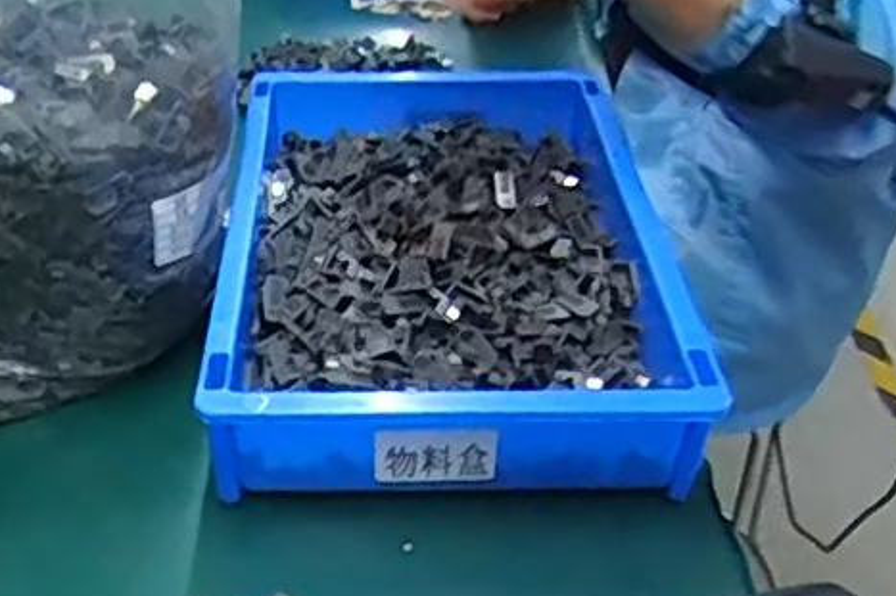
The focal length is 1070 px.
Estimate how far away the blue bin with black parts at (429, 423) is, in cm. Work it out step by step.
Edge pixels: (193, 397), (728, 397)
Physical size ≈ 27.4 cm
Size in pixels = 728 − 193 = 535 px
Depth = focal length × physical size / size in pixels = 1070 × 27.4 / 535 = 54.8 cm
